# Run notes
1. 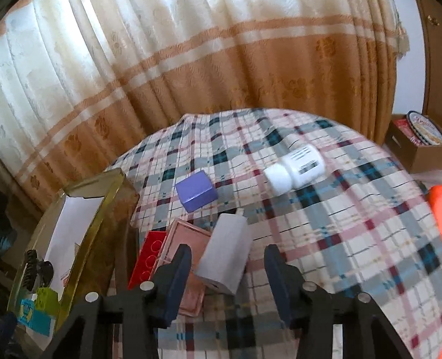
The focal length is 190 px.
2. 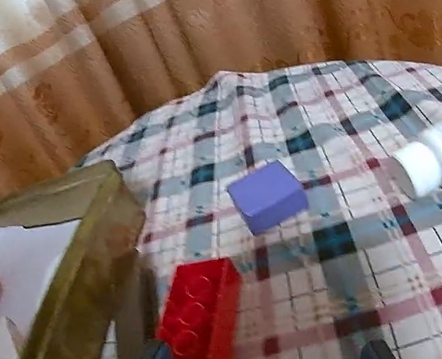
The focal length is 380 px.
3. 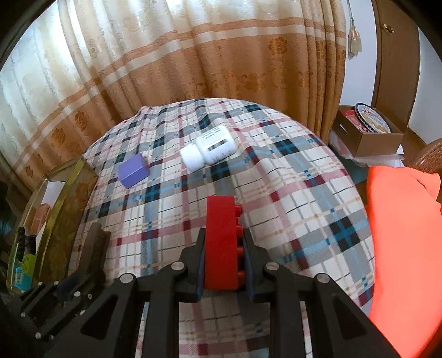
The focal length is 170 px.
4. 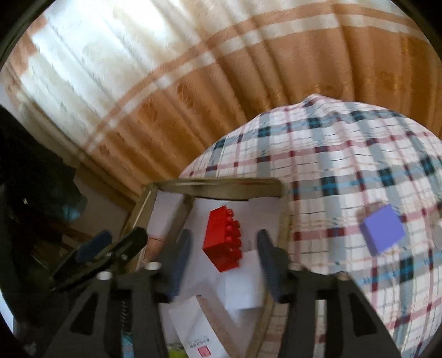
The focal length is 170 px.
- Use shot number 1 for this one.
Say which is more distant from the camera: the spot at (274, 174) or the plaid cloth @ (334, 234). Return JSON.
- {"estimate": "spot at (274, 174)"}
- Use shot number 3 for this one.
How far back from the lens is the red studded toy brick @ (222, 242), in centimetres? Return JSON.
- {"estimate_cm": 9.7}
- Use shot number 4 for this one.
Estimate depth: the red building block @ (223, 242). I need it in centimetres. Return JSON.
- {"estimate_cm": 12.2}
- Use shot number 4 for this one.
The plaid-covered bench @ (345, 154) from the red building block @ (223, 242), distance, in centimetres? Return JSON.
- {"estimate_cm": 17.7}
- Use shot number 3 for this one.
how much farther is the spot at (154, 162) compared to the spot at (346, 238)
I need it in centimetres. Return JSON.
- {"estimate_cm": 12.2}
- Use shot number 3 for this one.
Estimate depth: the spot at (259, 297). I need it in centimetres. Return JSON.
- {"estimate_cm": 6.5}
